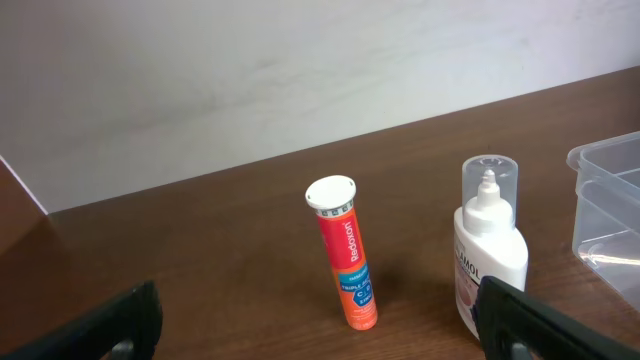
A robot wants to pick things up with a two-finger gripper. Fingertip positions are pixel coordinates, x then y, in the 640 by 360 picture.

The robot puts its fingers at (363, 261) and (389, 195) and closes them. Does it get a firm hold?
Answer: No

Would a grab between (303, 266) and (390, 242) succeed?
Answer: No

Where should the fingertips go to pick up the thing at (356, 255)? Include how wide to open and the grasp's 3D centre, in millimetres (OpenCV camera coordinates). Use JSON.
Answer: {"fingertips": [[300, 233], [376, 213]], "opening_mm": 55, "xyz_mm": [12, 30, 229]}

